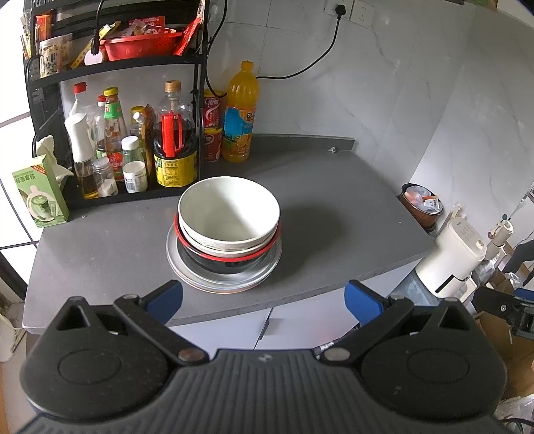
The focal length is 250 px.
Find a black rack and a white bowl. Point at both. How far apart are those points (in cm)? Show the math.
Black rack: pixel (197, 53), depth ≈ 39.1 cm
White bowl: pixel (225, 213), depth ≈ 43.0 cm
Gap in the image plane ≈ 31.5 cm
Depth gap = 43.0 - 39.1 = 3.9 cm
Straight-line distance = √(gap in the image plane² + depth gap²) = √(31.5² + 3.9²) = 31.7 cm
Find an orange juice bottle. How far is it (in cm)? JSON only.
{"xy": [243, 89], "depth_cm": 54.8}
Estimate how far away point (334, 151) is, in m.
0.85
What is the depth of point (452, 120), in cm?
88.3
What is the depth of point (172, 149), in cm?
47.2
